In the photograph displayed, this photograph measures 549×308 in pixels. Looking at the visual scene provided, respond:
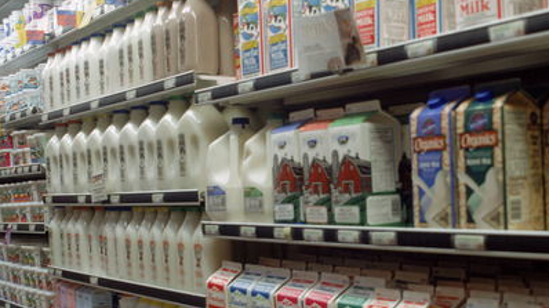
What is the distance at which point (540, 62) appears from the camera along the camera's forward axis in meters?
2.06

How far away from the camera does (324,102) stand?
114 inches

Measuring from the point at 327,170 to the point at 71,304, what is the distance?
92.4 inches

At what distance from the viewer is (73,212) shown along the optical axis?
4.20 m

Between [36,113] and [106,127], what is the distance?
0.74m

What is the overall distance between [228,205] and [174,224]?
544 millimetres

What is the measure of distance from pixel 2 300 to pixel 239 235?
131 inches

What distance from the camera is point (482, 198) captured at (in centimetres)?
172

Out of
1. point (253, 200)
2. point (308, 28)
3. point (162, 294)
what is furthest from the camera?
point (162, 294)

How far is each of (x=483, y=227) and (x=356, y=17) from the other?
724mm

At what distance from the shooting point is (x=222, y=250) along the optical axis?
293 cm

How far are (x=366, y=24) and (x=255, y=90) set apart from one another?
1.81ft

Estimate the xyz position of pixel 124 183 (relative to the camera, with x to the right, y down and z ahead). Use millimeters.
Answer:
(-684, 139, 3495)

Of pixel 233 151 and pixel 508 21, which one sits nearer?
pixel 508 21

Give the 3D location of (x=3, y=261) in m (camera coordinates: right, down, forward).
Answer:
(-1.86, 0.76, 5.31)

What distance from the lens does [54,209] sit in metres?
4.46

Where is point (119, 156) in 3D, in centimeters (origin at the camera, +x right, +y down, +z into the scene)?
(-72, 2, 356)

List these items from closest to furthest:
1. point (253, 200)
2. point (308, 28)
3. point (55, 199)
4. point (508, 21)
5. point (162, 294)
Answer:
point (508, 21), point (308, 28), point (253, 200), point (162, 294), point (55, 199)

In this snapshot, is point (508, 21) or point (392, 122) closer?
point (508, 21)

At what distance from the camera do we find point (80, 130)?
415cm

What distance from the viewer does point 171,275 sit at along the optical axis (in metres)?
3.14

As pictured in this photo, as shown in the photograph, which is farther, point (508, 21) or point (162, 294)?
point (162, 294)

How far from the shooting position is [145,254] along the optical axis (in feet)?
10.9
